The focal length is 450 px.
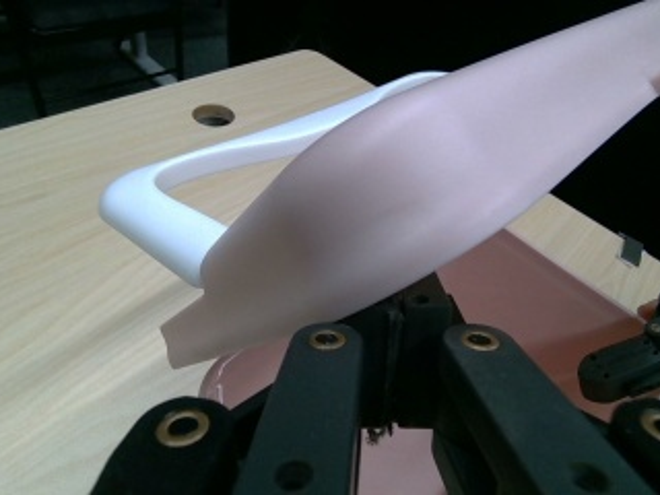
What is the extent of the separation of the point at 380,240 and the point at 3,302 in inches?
14.15

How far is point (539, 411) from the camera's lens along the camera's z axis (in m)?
0.06

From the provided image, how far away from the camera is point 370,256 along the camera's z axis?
0.08m

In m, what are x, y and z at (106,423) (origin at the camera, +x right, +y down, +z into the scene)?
(-0.143, 0.113, 0.288)

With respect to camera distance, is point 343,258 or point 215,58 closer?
point 343,258

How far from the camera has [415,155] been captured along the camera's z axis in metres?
0.07

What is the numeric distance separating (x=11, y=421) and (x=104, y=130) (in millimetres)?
316

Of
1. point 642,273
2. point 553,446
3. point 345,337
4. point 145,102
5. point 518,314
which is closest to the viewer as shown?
point 553,446

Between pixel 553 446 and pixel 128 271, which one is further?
pixel 128 271

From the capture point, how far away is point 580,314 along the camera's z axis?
27.5 cm

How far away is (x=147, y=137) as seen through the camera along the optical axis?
49.2cm

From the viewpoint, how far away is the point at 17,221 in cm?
38.4

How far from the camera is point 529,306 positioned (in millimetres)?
298

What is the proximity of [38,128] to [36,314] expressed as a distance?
9.48 inches

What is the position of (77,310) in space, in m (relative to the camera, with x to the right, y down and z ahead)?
(-0.189, 0.047, 0.337)

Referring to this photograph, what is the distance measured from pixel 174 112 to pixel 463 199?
1.725ft

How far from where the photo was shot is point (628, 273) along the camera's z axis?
1.578 ft
